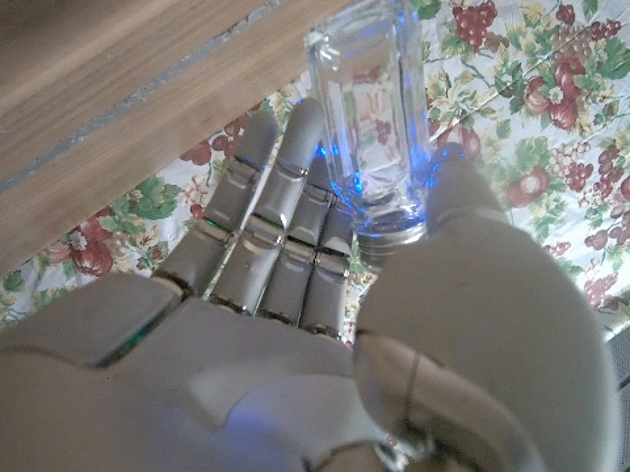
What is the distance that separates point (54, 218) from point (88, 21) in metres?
0.332

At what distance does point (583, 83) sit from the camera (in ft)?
1.946

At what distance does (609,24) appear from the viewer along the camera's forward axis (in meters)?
0.592

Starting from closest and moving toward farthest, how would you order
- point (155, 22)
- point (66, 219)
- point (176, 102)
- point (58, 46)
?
1. point (58, 46)
2. point (155, 22)
3. point (176, 102)
4. point (66, 219)

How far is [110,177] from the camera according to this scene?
39.0 centimetres

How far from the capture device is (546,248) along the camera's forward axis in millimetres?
618

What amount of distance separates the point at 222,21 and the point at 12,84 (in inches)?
5.69

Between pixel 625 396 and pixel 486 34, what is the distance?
4.584 ft

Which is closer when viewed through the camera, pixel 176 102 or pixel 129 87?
pixel 129 87

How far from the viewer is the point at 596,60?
0.594m

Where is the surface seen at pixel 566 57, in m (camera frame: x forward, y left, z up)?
(0.585, -0.492, 0.322)

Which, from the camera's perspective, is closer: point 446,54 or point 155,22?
point 155,22

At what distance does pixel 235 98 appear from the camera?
419 millimetres

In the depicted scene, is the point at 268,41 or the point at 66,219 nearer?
the point at 268,41

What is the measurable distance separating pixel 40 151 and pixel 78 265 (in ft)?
1.152

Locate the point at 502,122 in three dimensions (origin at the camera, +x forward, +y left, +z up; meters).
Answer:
(0.576, -0.363, 0.202)

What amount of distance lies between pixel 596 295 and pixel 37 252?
3.617 ft

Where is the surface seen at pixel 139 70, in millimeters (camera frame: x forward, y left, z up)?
(228, 133, 117)

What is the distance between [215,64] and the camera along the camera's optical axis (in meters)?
0.296

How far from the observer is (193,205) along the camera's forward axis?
0.522 m

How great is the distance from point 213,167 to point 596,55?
77.1 cm

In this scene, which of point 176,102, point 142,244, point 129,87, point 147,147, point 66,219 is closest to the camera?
point 129,87

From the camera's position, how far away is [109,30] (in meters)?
0.178
